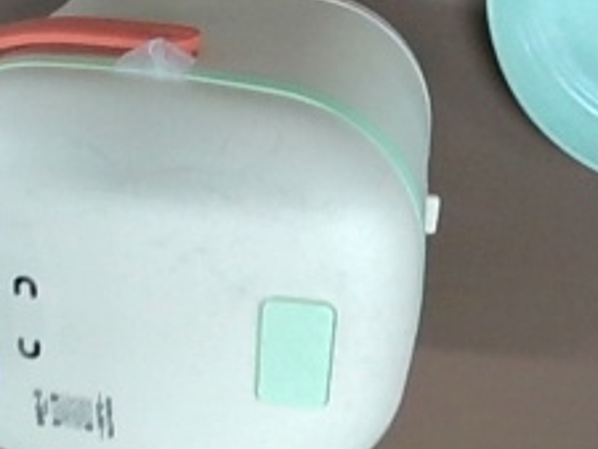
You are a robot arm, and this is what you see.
Quick one: is the pale green rectangular button at (299, 354) under 0.01 m wide? Return a boolean. false
Let me know the depth of the pale green rectangular button at (299, 354). That's 0.352 m.
